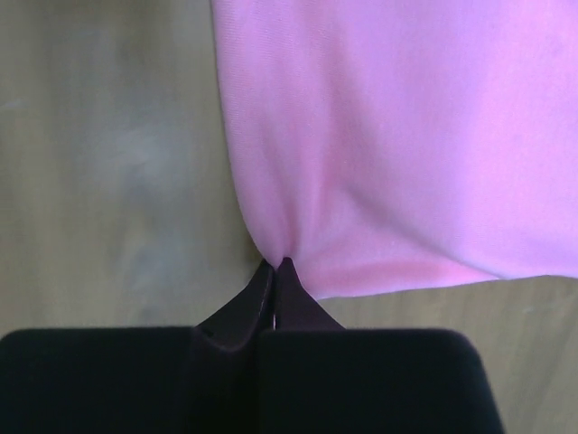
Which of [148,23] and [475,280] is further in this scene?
[475,280]

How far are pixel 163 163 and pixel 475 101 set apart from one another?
0.121 m

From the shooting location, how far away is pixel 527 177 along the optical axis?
148 millimetres

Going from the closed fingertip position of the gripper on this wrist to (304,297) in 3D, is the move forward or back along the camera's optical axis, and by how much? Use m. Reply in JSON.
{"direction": "back", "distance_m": 0.049}

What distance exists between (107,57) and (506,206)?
0.166m

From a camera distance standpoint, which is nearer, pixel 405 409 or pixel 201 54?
pixel 405 409

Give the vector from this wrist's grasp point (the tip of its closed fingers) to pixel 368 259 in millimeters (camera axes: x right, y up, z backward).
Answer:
(39, 2, -6)

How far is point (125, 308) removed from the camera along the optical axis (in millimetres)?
160

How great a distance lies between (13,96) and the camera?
0.407 ft

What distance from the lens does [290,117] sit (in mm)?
132

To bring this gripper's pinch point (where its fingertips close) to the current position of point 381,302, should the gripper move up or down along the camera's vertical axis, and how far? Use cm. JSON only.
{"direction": "down", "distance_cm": 2.1}

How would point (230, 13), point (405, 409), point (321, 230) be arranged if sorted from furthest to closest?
1. point (321, 230)
2. point (230, 13)
3. point (405, 409)

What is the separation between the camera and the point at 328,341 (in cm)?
3.4

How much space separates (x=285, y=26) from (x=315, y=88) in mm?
23

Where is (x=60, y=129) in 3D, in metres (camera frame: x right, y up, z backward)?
(-0.084, 0.033, -0.130)

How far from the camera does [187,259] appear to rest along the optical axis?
6.05 inches

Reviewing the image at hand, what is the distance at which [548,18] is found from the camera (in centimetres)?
12.5

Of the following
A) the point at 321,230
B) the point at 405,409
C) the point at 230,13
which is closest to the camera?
the point at 405,409

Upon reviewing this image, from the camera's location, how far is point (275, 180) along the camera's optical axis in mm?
139

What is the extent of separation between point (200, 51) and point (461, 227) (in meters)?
0.124

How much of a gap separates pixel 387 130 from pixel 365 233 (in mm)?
43

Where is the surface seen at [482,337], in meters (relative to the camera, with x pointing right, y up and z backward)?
(0.101, -0.062, -0.187)

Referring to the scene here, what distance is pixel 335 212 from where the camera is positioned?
0.146 meters

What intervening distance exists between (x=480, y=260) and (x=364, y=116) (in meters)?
0.085

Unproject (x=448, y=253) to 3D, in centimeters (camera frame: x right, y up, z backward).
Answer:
(7.0, -1.5, -15.7)

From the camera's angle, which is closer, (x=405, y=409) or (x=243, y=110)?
(x=405, y=409)

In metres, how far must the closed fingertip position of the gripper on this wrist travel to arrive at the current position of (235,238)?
0.022
